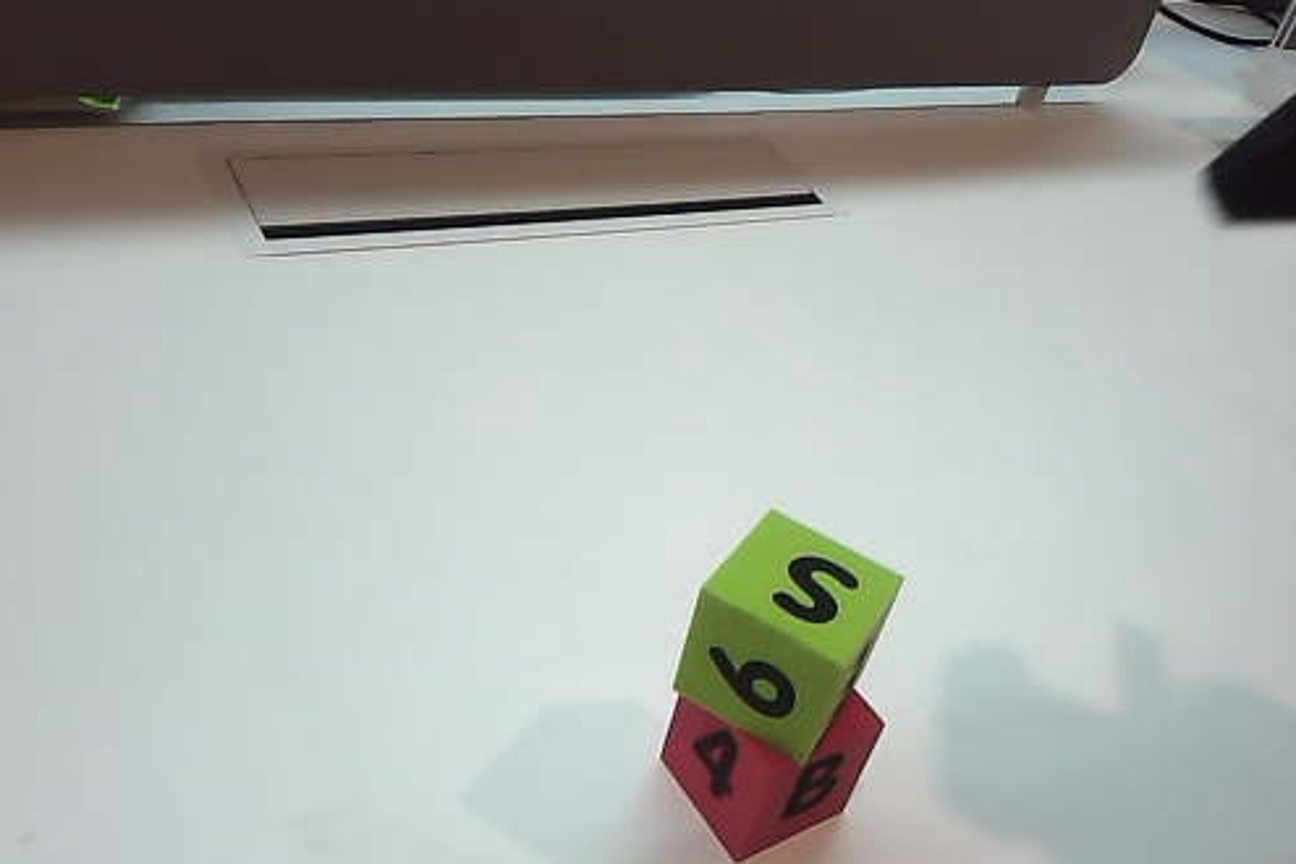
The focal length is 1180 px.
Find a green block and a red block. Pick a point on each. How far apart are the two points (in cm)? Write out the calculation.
Green block: pixel (789, 616), depth ≈ 36.3 cm
Red block: pixel (755, 797), depth ≈ 39.1 cm
Gap across the image ≈ 6.3 cm
Depth gap = 39.1 - 36.3 = 2.8 cm
Straight-line distance = sqrt(gap across the image^2 + depth gap^2) = sqrt(6.3^2 + 2.8^2) = 6.9 cm
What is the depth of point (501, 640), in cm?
46.5
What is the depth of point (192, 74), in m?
0.702
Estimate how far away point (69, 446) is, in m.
0.498
